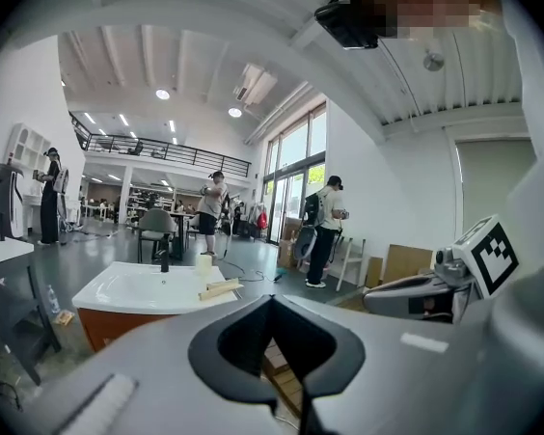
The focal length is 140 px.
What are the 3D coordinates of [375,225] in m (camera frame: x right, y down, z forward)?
(1.675, 0.111, 2.066)

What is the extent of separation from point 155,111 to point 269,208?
7.12m

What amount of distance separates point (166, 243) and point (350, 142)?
334.0 cm

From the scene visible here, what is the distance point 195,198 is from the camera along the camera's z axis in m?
7.06

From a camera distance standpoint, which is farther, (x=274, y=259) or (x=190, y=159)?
(x=190, y=159)

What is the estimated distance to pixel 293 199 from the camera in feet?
14.81

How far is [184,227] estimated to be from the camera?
110.65 inches

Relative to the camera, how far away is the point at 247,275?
6.671 ft

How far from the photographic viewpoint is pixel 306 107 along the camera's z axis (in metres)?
4.10

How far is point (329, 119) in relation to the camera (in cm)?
311.3

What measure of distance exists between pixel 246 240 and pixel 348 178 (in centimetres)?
405.0

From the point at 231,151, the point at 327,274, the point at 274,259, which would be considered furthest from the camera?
the point at 231,151

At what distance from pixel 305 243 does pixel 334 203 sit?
69.5 cm

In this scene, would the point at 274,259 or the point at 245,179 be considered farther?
the point at 245,179

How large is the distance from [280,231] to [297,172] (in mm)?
2005

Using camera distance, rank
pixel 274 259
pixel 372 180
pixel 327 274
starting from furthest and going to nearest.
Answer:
pixel 274 259 > pixel 327 274 > pixel 372 180

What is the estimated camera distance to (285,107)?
14.766 ft

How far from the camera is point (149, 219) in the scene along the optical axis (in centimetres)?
141.5

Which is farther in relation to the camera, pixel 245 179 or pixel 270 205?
pixel 245 179

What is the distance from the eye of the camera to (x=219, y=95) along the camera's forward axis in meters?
5.07

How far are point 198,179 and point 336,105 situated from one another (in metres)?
5.92

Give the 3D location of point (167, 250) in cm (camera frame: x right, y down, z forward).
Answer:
(-53.7, 16.4, 64.1)

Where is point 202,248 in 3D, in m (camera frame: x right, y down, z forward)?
(-1.602, 0.699, 3.097)
